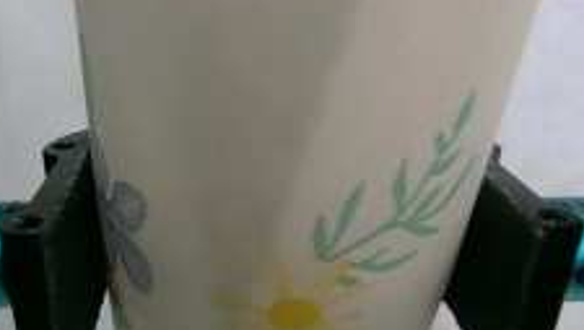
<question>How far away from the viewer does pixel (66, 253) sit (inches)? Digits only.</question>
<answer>3.0</answer>
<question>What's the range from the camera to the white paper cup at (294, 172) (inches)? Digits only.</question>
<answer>2.5</answer>
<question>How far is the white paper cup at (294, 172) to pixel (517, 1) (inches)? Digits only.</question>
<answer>1.2</answer>
